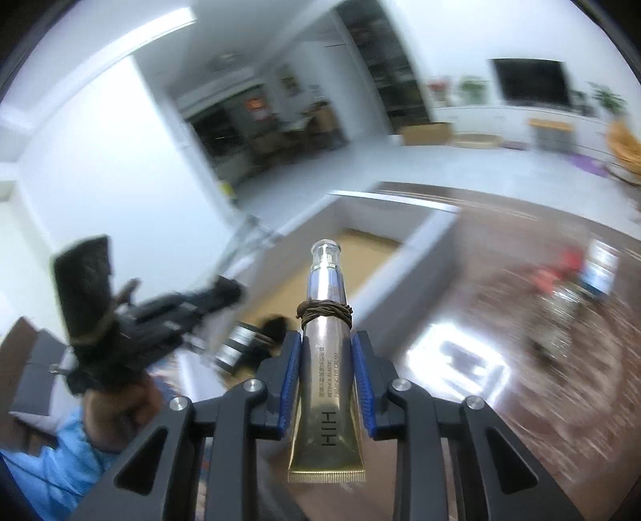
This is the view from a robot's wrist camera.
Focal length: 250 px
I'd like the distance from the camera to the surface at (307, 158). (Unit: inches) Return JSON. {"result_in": 168.1}
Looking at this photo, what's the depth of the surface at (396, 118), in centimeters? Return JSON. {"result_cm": 288.3}
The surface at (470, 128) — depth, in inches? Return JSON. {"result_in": 83.2}
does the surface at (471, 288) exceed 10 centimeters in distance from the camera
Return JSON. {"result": true}
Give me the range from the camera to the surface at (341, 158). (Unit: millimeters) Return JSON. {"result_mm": 3386}
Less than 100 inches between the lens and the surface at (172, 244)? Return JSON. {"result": true}
